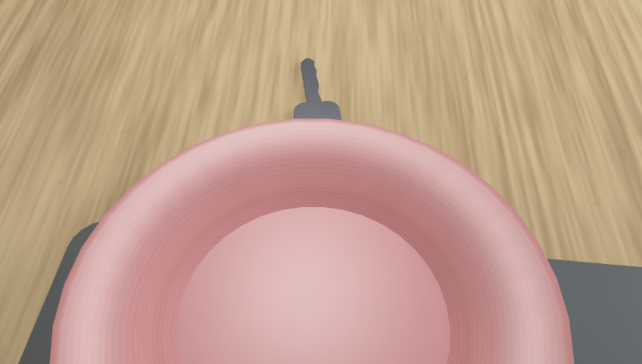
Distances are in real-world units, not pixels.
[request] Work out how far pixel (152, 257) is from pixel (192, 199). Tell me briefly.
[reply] Close to 0.029 m.
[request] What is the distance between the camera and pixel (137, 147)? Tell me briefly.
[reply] Somewhere near 0.266 m.
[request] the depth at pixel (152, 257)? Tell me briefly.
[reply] Estimated at 0.217 m.
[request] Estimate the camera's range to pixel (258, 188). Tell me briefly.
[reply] 0.240 m from the camera.
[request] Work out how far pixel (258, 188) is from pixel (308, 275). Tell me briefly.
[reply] About 0.043 m, straight-line.
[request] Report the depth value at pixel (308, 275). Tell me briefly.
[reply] Depth: 0.221 m.
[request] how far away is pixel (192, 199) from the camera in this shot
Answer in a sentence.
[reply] That's 0.232 m.
